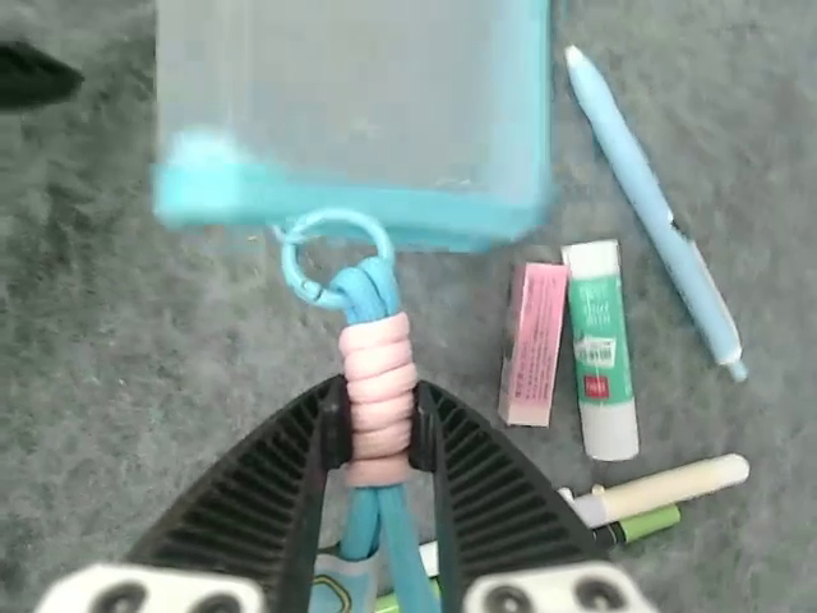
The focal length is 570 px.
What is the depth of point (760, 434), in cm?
24.0
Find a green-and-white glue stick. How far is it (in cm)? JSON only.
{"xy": [600, 349], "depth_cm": 21.0}
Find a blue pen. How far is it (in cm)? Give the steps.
Position in the image: (658, 211)
Endpoints: (567, 49), (746, 376)
Apparent size = √((746 - 567)² + (376 - 49)²) = 373 px
Real size ≈ 14.9 cm
Depth = focal length × real size / apparent size = 570 × 14.9 / 373 = 22.8 cm
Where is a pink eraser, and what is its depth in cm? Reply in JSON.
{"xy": [535, 342], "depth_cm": 20.7}
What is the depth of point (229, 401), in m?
0.205
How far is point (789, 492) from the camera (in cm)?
24.4
